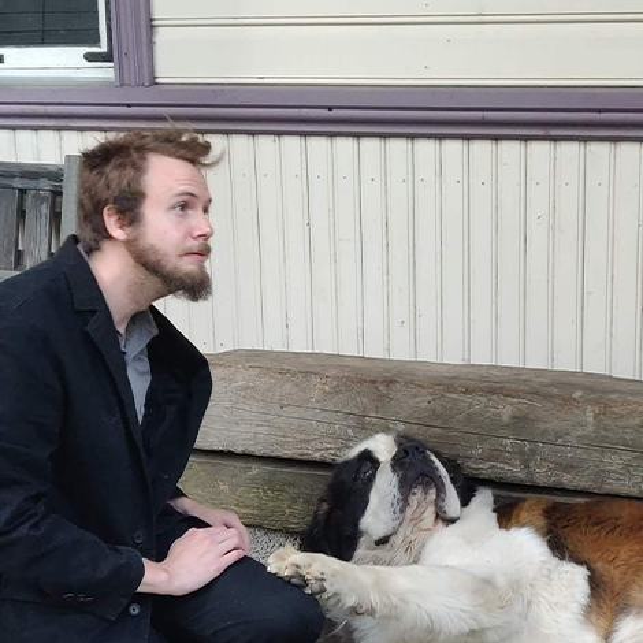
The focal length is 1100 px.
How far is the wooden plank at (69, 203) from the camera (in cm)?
477.9
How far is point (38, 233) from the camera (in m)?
4.945
